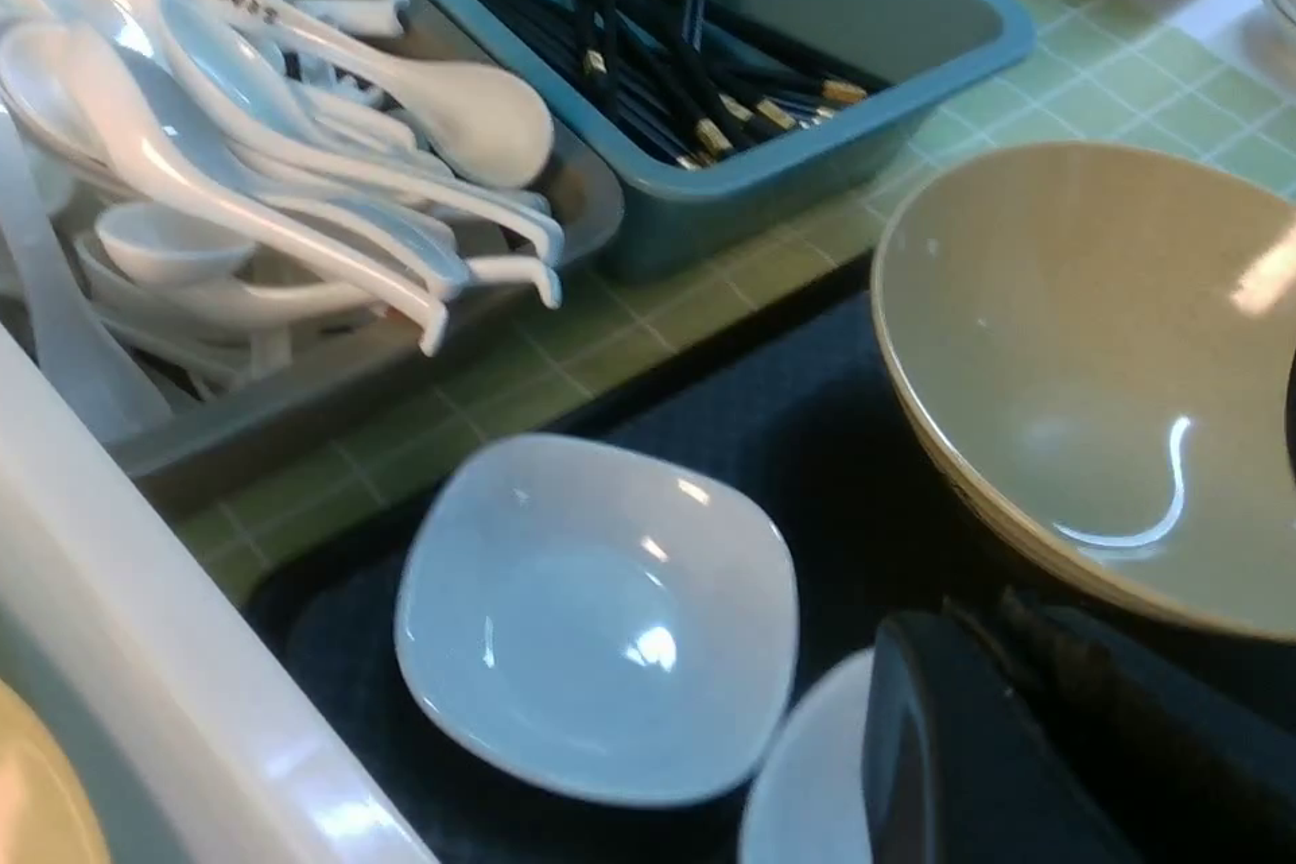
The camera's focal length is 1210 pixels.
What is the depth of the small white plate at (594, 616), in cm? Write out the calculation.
True span: about 12.8 cm
Edges: (405, 567), (791, 679)
Apparent span = sqrt((791 - 405)^2 + (679 - 567)^2) = 402 px
Distance = focal length * true span / apparent span = 1210 * 12.8 / 402 = 38.5 cm
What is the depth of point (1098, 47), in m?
0.70
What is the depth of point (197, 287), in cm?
41.4
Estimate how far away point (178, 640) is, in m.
0.25
